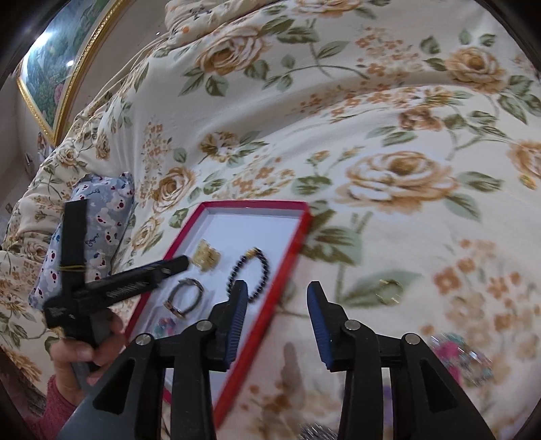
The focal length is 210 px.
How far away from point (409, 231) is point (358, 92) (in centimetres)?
33.8

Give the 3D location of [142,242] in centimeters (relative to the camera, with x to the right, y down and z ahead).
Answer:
(-37.7, 3.1, 50.8)

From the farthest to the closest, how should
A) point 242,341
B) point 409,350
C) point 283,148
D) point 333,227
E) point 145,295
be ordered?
point 283,148 → point 145,295 → point 333,227 → point 242,341 → point 409,350

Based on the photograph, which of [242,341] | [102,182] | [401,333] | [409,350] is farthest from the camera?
[102,182]

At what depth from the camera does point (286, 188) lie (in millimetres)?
316

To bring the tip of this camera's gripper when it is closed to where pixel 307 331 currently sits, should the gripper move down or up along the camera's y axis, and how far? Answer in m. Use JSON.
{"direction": "down", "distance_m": 0.057}

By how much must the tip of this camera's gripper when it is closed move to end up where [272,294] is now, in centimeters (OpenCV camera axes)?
(-0.3, 2.6, 7.3)

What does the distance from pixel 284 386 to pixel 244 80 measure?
0.533 meters

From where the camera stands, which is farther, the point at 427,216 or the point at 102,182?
the point at 102,182

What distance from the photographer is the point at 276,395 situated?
0.476 feet

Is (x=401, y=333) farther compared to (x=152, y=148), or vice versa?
(x=152, y=148)

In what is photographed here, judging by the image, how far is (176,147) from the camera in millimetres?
482

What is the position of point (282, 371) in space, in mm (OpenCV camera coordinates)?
(7, 128, 160)

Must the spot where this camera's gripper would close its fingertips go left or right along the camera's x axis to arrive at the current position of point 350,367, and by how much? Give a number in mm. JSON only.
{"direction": "right", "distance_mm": 26}

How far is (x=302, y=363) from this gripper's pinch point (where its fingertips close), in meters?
0.089

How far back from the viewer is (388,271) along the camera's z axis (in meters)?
0.172

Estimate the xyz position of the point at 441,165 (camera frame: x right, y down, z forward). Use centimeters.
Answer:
(21.6, -8.7, 19.5)

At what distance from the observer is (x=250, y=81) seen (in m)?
0.373

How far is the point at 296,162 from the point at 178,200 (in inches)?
13.18

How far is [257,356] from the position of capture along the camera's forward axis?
18.1 cm

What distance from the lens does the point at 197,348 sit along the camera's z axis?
63 millimetres

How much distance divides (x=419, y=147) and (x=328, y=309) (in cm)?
27.8

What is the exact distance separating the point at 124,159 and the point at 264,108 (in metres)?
0.542

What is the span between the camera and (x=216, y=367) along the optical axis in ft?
0.205

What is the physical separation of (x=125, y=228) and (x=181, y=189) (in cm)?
31.8

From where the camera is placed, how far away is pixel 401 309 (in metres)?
0.146
